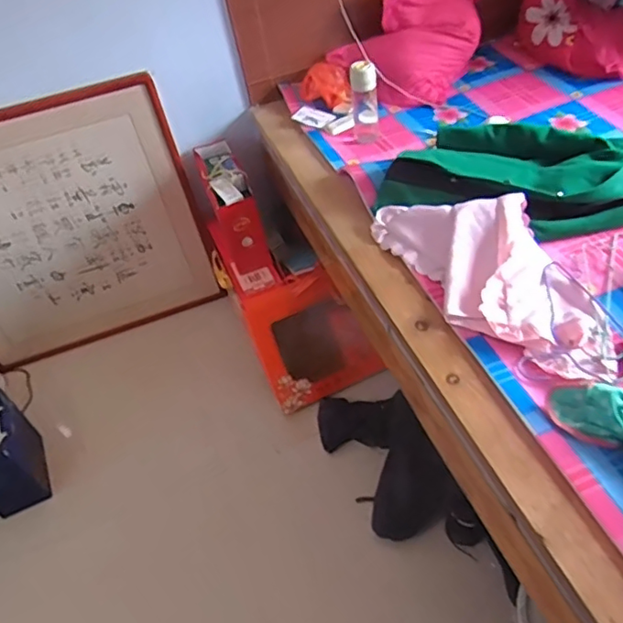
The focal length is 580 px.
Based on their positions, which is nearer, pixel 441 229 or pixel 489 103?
pixel 441 229

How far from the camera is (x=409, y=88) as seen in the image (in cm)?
175.9

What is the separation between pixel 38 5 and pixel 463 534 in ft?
7.34

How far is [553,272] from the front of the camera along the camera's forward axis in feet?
3.80

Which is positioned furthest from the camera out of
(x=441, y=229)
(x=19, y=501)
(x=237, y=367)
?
(x=237, y=367)

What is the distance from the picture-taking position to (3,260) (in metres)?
1.83

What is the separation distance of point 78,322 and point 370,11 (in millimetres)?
1434

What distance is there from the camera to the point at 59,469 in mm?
1883

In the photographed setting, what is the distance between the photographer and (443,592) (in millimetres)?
1361

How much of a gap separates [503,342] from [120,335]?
1463mm

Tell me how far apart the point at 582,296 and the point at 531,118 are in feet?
2.38

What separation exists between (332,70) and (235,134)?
1.192 feet

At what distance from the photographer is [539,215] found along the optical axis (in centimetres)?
124.6

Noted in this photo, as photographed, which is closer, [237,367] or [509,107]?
[509,107]

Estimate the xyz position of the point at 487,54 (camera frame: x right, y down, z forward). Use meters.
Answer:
(0.588, -0.852, 1.903)

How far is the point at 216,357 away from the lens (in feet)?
6.96

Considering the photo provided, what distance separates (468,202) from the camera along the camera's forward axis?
126.5 cm

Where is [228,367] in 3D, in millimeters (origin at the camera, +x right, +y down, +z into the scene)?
(-295, 204, 2109)

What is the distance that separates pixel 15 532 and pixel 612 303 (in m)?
1.63

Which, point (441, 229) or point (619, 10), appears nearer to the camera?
point (441, 229)

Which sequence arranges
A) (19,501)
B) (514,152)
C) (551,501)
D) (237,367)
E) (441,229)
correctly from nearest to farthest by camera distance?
(551,501)
(441,229)
(514,152)
(19,501)
(237,367)

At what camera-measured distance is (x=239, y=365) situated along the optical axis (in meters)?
2.10

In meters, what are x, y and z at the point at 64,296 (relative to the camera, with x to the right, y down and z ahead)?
(-0.805, -0.049, 1.958)
